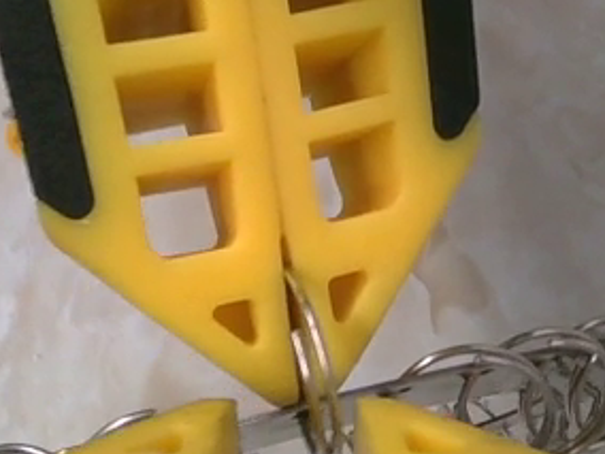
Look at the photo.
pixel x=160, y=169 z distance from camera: 9 centimeters
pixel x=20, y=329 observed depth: 31 centimeters
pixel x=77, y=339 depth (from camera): 31 centimeters
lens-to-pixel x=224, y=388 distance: 31 centimeters
